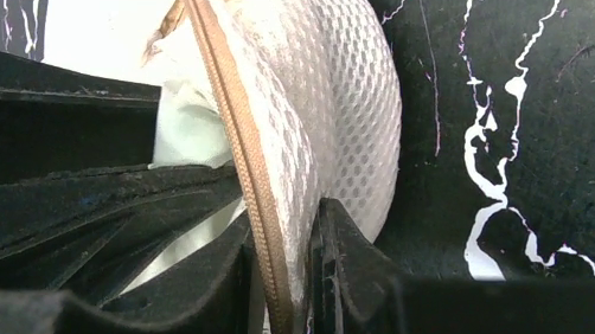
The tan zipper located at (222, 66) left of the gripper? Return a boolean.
True
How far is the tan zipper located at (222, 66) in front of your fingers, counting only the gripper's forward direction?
1 cm
